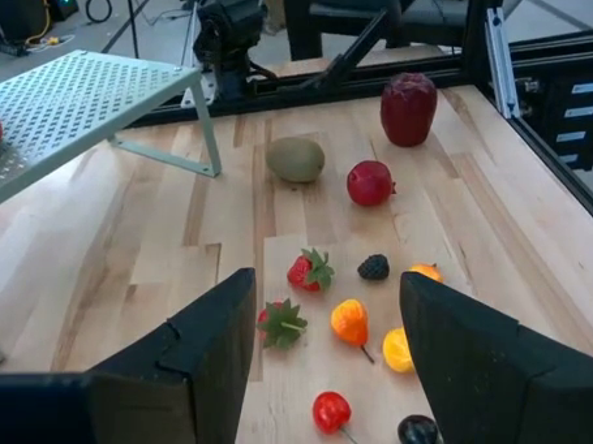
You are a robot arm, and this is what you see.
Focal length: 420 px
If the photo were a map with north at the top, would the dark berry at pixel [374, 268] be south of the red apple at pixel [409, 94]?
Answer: Yes.
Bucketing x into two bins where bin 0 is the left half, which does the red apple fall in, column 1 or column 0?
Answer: Column 1.
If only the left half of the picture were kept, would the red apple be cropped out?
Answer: Yes.
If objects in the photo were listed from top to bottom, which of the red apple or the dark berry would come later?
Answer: The dark berry.
